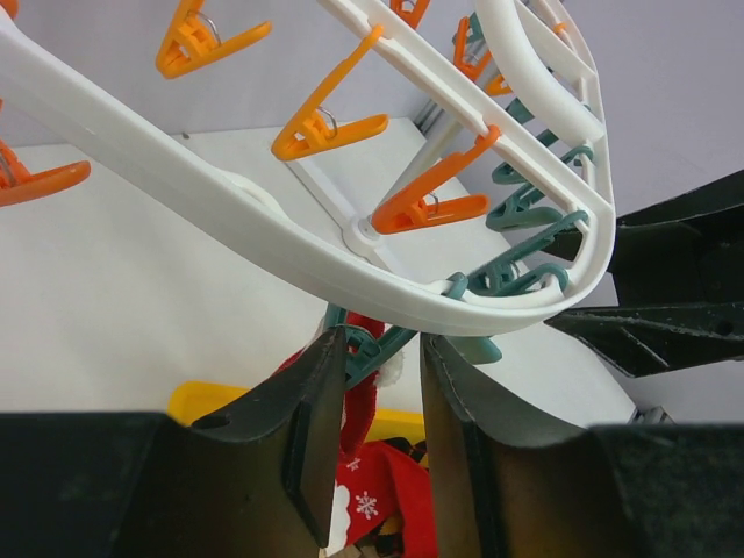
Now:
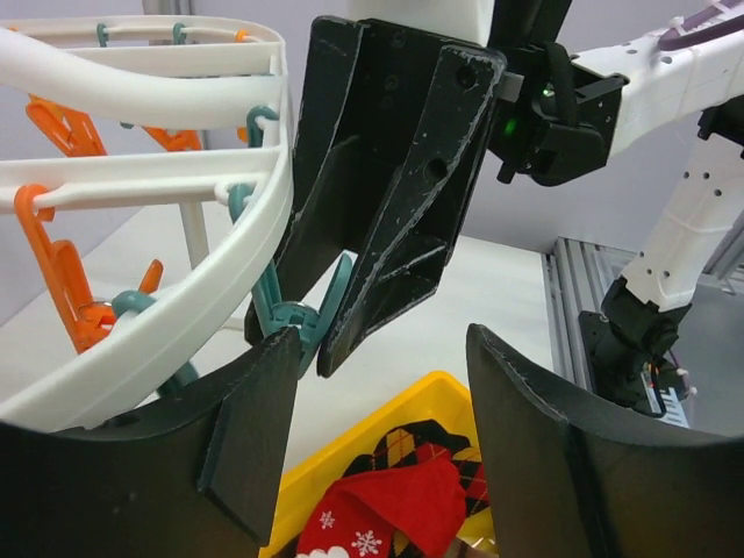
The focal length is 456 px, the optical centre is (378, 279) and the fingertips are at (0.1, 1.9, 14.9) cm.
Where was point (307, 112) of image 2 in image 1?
[697, 193]
